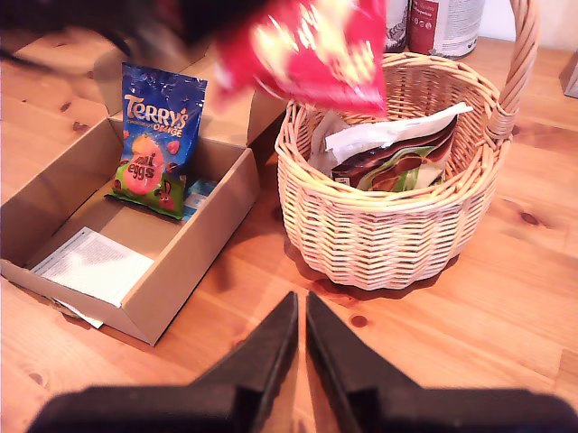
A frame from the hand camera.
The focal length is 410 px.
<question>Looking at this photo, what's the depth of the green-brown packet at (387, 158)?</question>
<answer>0.333 metres.</answer>
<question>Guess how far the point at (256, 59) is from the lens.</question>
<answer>0.223 metres.</answer>
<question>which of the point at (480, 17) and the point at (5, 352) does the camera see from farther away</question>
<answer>The point at (480, 17).</answer>
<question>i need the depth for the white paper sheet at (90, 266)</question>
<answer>0.421 metres.</answer>
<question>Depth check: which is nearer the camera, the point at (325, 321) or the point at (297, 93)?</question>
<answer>The point at (325, 321).</answer>
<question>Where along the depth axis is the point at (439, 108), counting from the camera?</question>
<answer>0.412 metres.</answer>
